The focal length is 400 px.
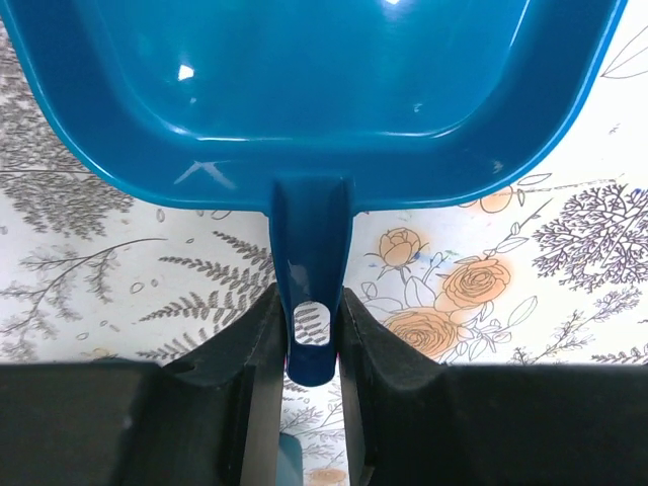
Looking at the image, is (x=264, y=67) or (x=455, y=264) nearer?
(x=264, y=67)

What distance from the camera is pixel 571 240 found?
5.91 inches

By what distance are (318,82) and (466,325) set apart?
0.131 m

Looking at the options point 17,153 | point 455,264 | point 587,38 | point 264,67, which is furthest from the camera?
point 455,264

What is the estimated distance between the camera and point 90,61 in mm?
91

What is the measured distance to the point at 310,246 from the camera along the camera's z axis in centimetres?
10.4

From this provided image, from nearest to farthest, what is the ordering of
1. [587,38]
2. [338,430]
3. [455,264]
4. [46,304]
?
[587,38] → [455,264] → [46,304] → [338,430]

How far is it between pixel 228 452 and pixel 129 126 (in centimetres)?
8.1

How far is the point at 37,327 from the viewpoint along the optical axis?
0.628ft

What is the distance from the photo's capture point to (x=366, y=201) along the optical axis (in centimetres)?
9.6

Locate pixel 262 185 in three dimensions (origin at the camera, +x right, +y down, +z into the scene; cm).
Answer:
(-1.3, -1.5, 10.0)

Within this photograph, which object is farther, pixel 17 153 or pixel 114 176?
pixel 17 153

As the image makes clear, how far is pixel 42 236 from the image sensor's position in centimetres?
15.5

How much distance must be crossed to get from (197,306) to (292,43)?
12.1cm

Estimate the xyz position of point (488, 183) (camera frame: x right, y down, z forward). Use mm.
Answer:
(41, -15, 94)

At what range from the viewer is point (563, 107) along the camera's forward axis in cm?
8.4

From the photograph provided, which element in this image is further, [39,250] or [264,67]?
[39,250]

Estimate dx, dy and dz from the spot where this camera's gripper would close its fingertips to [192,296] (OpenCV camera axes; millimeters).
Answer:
(-53, 4, 25)

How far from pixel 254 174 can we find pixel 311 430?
20.2 centimetres

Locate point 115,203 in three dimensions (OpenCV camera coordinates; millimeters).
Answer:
(-73, -16, 144)

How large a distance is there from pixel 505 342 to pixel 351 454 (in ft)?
0.405

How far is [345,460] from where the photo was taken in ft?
0.917

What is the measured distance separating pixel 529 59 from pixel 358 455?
0.325 ft

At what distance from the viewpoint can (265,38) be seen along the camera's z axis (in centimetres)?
9.9

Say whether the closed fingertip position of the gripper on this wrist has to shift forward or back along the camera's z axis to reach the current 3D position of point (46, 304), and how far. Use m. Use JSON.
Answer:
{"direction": "forward", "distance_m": 0.031}

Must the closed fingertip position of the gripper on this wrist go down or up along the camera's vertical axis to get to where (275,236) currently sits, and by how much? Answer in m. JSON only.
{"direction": "up", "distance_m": 0.021}

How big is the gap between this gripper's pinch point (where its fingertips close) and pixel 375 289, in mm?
33
